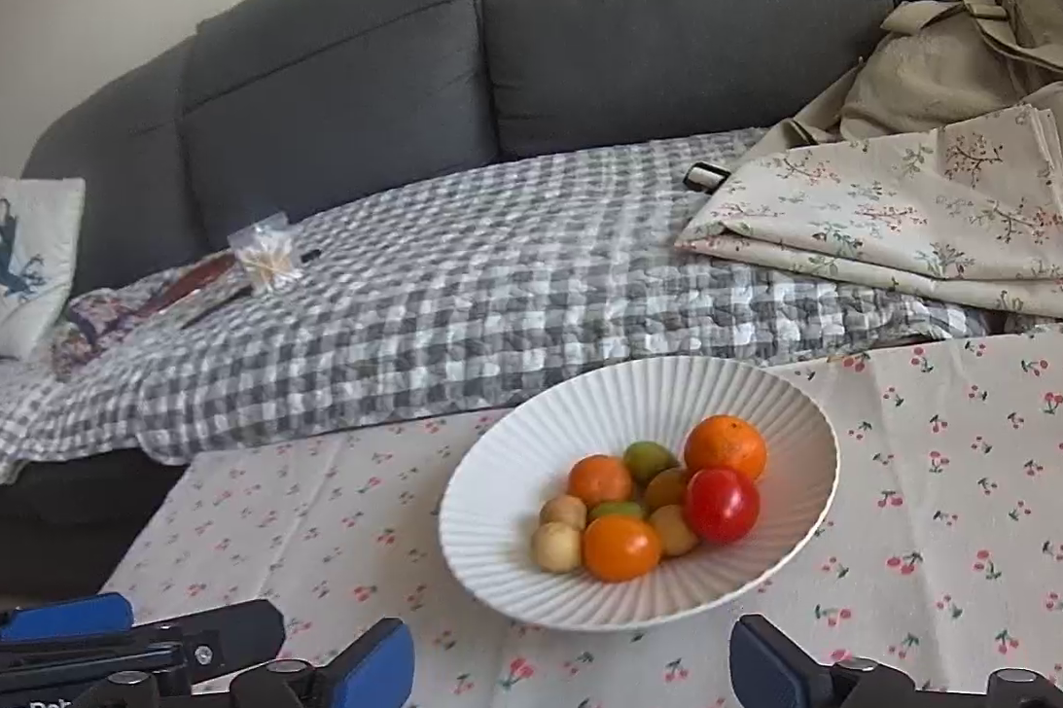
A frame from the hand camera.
The range from the camera to the white ribbed bowl is 43.4 centimeters.
The physical width of the red tomato comes out to 3.7 centimeters.
In this image, the depth of the cherry-print tablecloth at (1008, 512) is roughly 32.9 centimeters.
